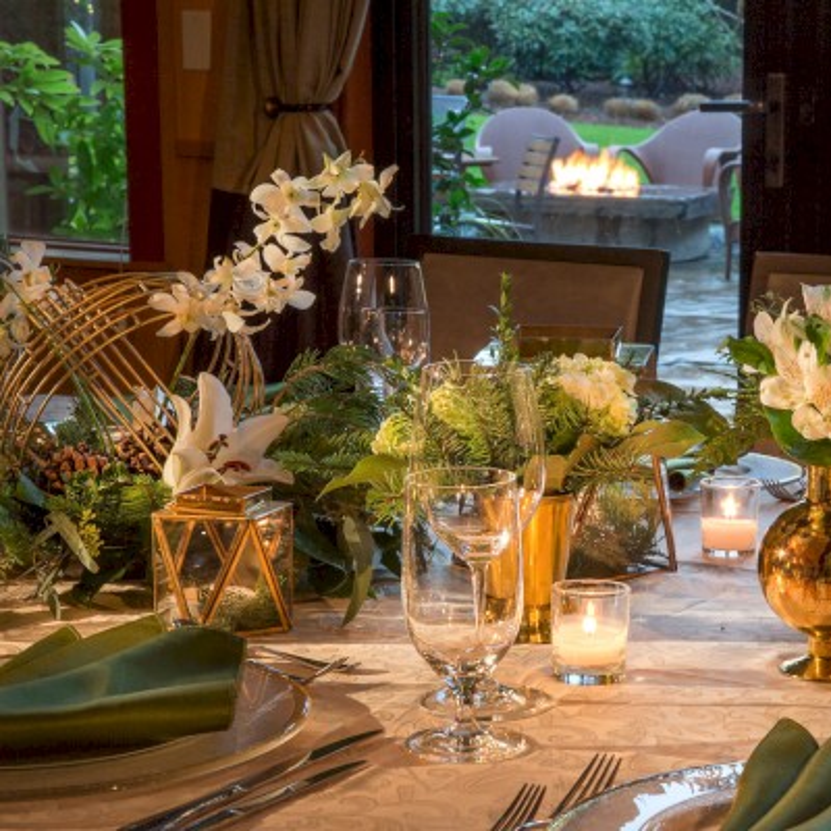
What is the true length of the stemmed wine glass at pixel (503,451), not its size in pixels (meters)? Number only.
0.23
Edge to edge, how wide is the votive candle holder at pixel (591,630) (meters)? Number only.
0.05
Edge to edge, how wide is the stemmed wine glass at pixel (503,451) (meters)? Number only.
0.06
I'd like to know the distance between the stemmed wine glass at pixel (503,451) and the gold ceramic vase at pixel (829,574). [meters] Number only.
0.22
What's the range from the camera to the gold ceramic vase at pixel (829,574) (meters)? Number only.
1.89
